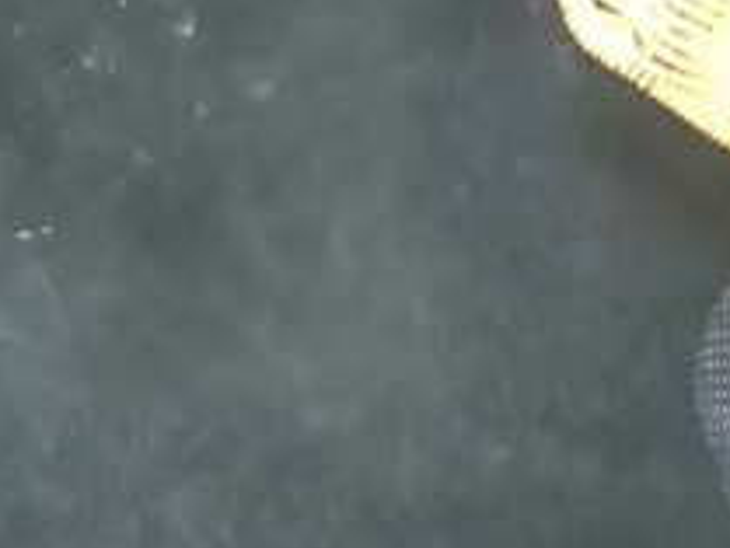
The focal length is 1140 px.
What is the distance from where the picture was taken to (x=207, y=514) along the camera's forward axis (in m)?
0.261

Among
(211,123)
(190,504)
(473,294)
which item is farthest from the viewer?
(211,123)

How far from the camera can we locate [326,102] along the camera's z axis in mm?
312

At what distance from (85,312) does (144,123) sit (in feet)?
0.189

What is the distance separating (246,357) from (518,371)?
2.58 inches

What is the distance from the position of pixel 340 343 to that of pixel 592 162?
0.081m

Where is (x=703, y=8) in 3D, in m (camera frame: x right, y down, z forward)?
(0.076, -0.060, 0.280)

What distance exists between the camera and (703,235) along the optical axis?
0.294m

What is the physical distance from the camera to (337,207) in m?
0.298

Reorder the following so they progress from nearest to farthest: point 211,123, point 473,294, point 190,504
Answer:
point 190,504
point 473,294
point 211,123

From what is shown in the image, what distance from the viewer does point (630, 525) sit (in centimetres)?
26.1

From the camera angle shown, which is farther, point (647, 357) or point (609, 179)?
point (609, 179)

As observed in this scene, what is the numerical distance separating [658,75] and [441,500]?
0.124 meters

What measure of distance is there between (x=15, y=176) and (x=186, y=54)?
5.9cm

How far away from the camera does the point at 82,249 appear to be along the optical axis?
292 millimetres

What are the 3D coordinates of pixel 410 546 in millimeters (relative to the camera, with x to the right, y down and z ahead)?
(10, 62, 258)

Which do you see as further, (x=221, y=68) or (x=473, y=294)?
(x=221, y=68)

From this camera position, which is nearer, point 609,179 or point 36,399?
point 36,399

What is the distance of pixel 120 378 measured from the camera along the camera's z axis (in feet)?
0.905

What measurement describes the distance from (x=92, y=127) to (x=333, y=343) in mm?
93

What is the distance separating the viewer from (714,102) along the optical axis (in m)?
0.298

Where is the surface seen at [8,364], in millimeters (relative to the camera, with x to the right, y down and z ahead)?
(-90, 23, 278)

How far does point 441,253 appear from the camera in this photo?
29.2cm
